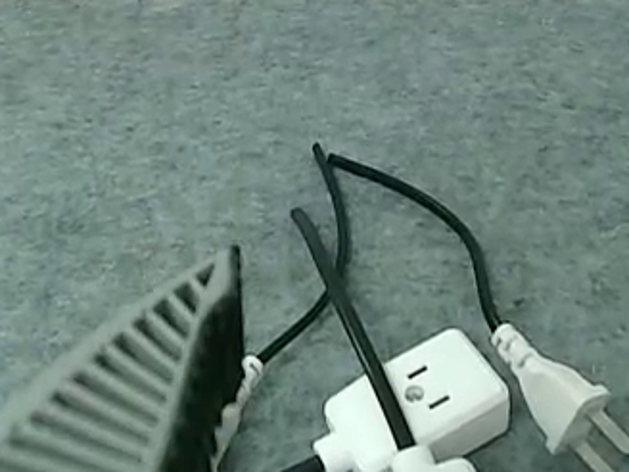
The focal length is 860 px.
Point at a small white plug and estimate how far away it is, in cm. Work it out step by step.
Position in the image: (564, 403)
Edges: (541, 427), (577, 373)
Size in the image = √((577 − 541)² + (427 − 373)²) = 65 px
Actual size ≈ 1.9 cm
Distance = focal length × actual size ÷ size in the image = 860 × 1.9 ÷ 65 = 25.1 cm
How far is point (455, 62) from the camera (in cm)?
42.2
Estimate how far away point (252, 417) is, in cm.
26.9
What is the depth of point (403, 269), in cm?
31.3
